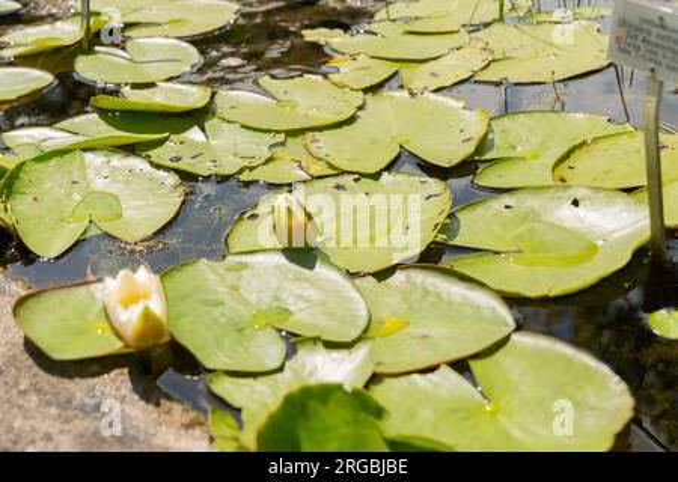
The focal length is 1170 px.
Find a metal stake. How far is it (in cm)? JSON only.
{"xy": [654, 167], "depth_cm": 98.7}
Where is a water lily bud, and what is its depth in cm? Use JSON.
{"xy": [136, 308], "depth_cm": 89.5}
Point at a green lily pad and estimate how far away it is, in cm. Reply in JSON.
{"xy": [513, 401], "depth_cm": 88.0}
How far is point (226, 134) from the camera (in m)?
1.263
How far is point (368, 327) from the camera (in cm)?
94.8
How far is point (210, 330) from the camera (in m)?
0.943
